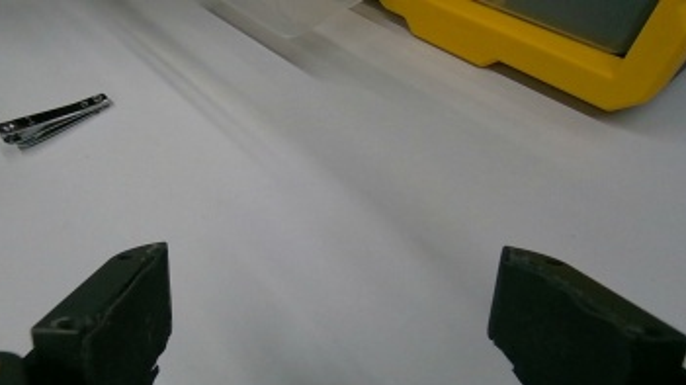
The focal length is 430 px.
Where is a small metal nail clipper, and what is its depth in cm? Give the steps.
Location: (26, 131)
Edges: (3, 138), (108, 107)
Size in pixels = sqrt((108 - 3)**2 + (138 - 107)**2) = 109 px
Physical size ~ 5.6 cm
Distance = focal length * physical size / size in pixels = 430 * 5.6 / 109 = 22.1 cm
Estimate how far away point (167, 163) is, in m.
0.212
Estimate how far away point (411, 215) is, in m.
0.180
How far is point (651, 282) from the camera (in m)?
0.153
